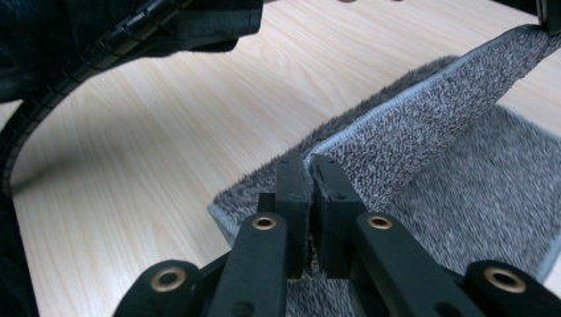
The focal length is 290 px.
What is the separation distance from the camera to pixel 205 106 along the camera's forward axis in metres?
0.256

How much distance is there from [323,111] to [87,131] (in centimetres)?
19.8

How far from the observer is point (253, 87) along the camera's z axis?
27.4 centimetres

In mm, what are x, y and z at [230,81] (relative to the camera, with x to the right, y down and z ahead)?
(-48, -75, 280)

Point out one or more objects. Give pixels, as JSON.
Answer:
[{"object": "stitched hem", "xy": [397, 102]}]

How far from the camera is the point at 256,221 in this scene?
7.4 centimetres

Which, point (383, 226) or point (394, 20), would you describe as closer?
point (383, 226)

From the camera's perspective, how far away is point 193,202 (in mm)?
194

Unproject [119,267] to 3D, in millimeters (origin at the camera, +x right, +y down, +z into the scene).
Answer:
(-93, 64, 166)

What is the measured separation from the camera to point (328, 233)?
0.079m

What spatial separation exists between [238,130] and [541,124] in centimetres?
26.2

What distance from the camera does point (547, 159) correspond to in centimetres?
22.3

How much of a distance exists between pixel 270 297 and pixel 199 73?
0.274 meters

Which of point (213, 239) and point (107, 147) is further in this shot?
point (107, 147)

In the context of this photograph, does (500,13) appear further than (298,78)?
Yes

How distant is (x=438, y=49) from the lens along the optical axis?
1.058 feet

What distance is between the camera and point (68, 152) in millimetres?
220

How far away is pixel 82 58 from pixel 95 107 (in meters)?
0.135
